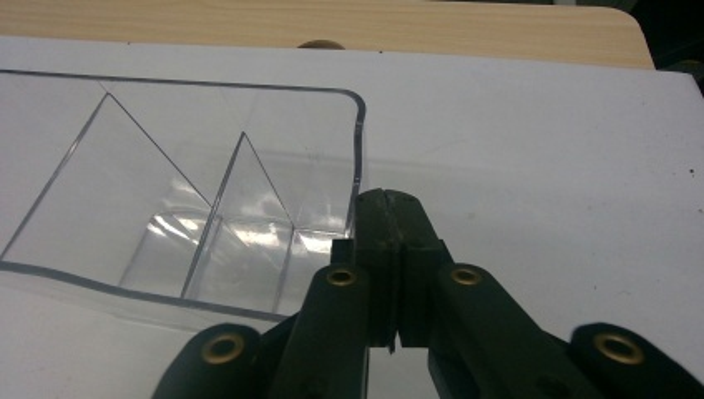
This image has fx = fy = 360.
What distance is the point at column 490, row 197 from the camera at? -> Approx. 0.195 m.
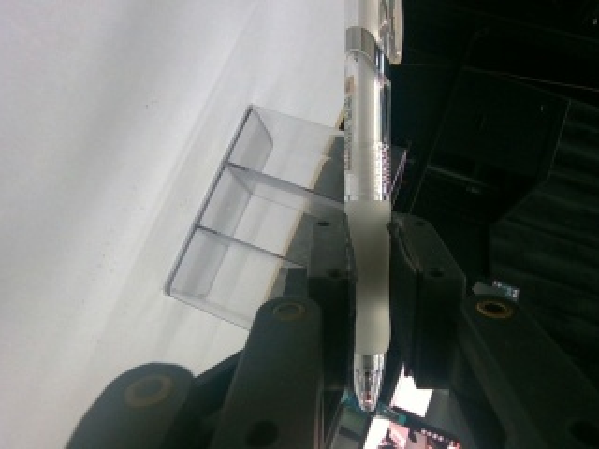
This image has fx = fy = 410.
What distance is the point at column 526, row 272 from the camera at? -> Approx. 2.597 m.
